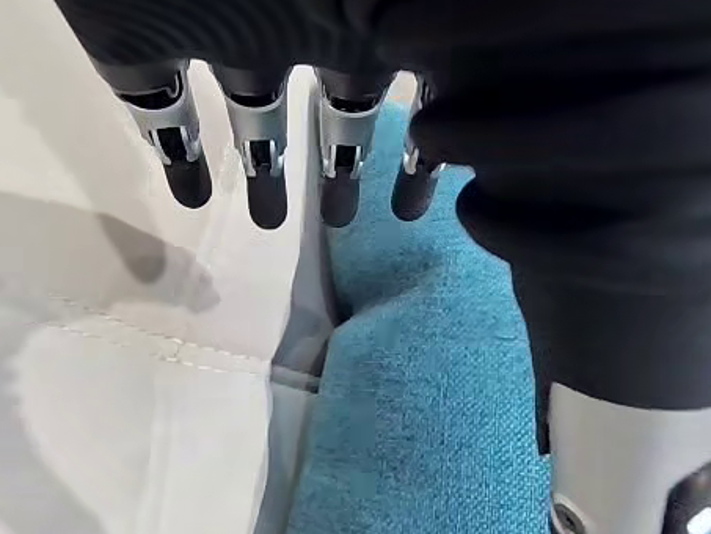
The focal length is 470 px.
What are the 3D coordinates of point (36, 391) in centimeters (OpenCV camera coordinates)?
(-8.6, 3.4, 12.9)

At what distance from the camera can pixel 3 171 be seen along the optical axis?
0.127 metres

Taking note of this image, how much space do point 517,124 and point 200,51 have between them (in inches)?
2.17

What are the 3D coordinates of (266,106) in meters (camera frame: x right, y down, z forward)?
(-0.024, -0.043, 0.130)

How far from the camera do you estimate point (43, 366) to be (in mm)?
131

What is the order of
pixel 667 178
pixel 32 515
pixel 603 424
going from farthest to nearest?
1. pixel 32 515
2. pixel 603 424
3. pixel 667 178

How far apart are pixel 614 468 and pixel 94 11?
0.367 feet

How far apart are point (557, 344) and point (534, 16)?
0.146ft

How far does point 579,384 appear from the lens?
0.234 ft

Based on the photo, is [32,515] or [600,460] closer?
[600,460]

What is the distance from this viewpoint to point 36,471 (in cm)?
12.7

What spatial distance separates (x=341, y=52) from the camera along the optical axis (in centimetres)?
7.6

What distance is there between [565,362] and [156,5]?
8.2 centimetres

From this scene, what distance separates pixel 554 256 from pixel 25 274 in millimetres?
134

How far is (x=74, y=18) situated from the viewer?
0.079 m

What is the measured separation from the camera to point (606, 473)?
0.260ft

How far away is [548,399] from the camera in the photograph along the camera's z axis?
80mm

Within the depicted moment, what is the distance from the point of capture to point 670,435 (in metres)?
0.070

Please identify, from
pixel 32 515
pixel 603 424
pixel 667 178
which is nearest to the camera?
pixel 667 178

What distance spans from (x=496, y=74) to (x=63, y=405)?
141 mm

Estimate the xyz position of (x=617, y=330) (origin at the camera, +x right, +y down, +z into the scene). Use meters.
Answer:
(0.035, 0.008, 0.062)

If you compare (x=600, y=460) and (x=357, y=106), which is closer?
(x=600, y=460)

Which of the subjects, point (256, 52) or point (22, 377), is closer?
point (256, 52)
